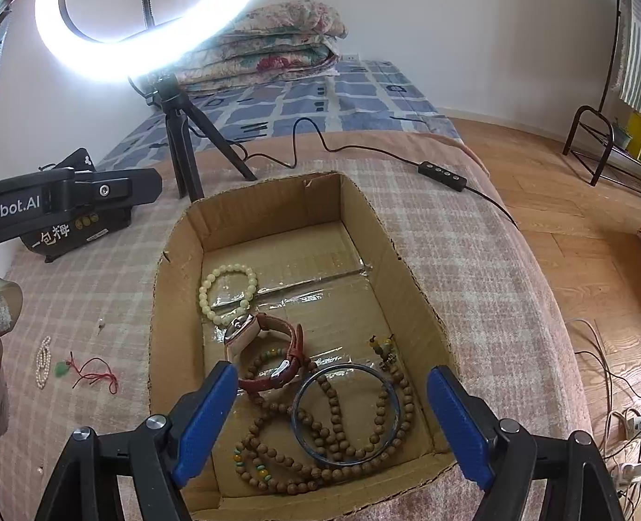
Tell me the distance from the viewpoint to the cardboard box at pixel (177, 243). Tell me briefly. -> About 23.9 cm.
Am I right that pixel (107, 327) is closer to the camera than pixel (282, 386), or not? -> nope
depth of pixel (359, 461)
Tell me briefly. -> Close to 14.4 cm.
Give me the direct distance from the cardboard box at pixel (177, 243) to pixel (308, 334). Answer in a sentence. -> It's about 14.3 cm.
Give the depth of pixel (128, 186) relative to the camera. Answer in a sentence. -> The depth is 11.6 cm.
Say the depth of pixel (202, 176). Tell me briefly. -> Looks like 42.2 cm.
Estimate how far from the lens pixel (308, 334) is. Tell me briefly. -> Depth: 22.1 cm.
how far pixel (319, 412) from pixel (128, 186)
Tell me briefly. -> roughly 17.9 cm
